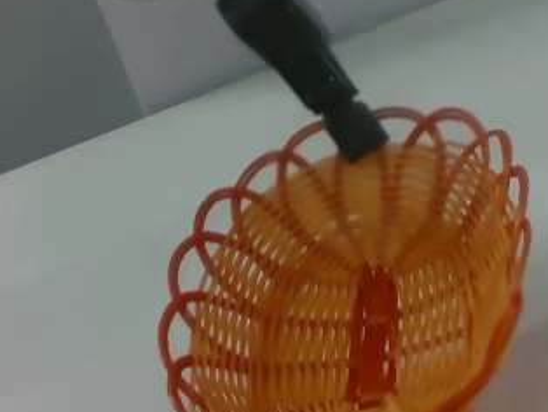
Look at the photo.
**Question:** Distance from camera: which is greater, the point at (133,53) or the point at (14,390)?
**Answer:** The point at (133,53)

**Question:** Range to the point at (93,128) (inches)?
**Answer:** 46.9 inches

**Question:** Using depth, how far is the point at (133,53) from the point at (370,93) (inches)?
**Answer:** 8.6 inches

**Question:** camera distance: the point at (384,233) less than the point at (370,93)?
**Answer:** Yes

